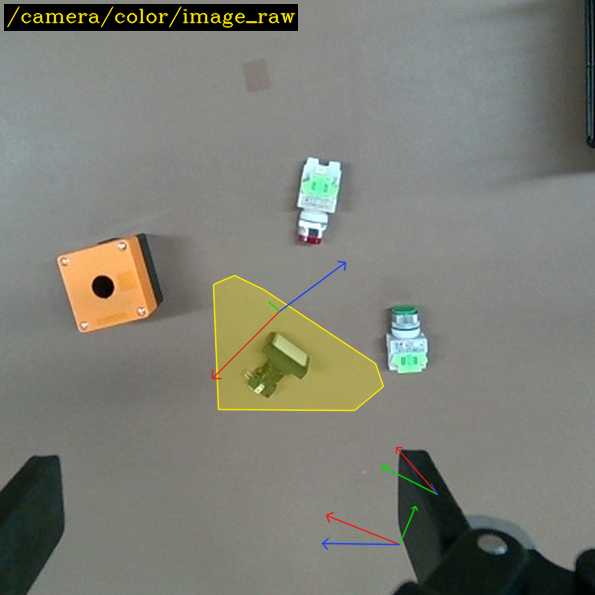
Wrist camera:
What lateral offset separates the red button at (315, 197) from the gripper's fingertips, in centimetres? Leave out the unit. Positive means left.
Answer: -5.3
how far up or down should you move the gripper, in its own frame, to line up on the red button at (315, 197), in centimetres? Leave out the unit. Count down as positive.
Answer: -7.9
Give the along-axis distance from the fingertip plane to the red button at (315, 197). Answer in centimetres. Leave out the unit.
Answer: 40.0
